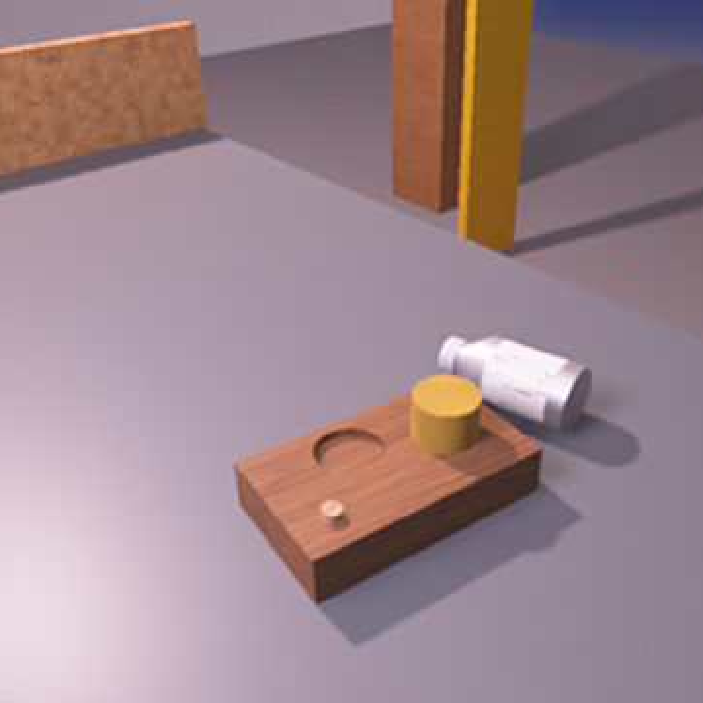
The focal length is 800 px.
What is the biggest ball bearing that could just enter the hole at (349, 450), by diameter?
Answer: 5.0 cm
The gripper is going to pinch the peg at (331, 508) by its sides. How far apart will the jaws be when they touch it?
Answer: 1.3 cm
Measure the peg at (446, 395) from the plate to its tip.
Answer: 3.3 cm
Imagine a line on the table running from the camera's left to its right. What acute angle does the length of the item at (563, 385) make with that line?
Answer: 38 deg
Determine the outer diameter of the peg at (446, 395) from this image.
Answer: 4.9 cm
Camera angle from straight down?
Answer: 58 deg
